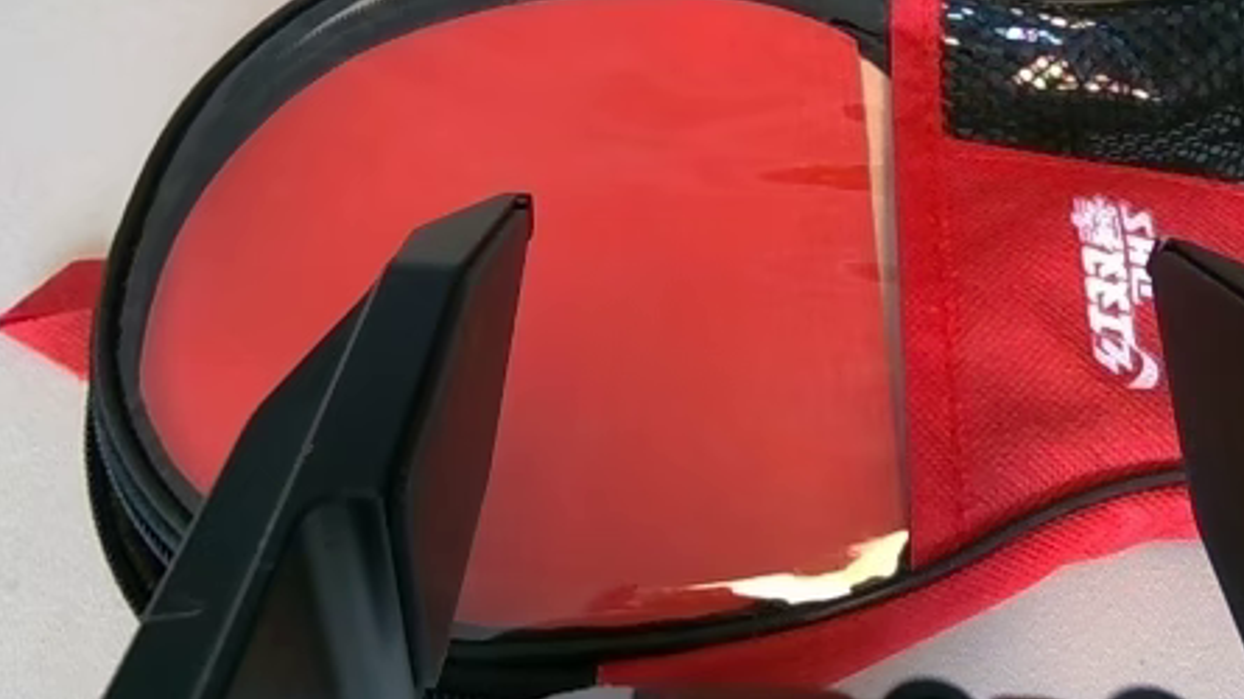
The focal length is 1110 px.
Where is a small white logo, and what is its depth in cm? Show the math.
Position in the image: (1119, 236)
Edges: (1109, 201), (1140, 388)
Size in pixels = √((1140 − 1109)² + (388 − 201)²) = 190 px
Actual size ≈ 3.7 cm
Depth = focal length × actual size / size in pixels = 1110 × 3.7 / 190 = 21.6 cm
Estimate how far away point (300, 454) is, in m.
0.081
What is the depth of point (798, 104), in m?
0.242
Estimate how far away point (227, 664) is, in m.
0.066
